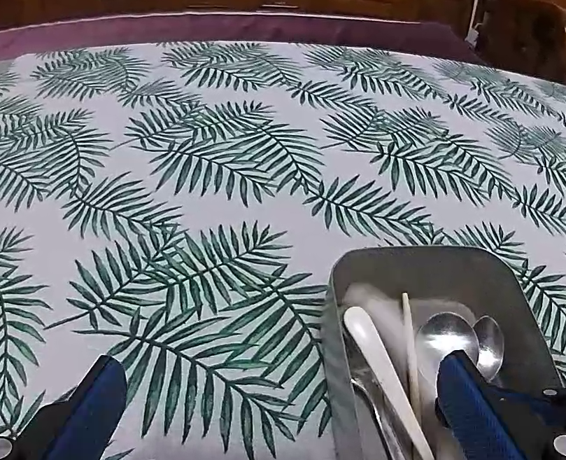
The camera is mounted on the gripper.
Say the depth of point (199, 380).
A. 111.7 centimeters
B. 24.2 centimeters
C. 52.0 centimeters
B.
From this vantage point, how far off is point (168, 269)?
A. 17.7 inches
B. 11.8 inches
B.
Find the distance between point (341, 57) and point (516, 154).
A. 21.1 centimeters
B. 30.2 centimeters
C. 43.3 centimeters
B.
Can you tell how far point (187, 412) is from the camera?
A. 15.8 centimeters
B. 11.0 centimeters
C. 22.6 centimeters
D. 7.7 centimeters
C.
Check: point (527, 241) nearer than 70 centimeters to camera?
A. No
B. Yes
B.
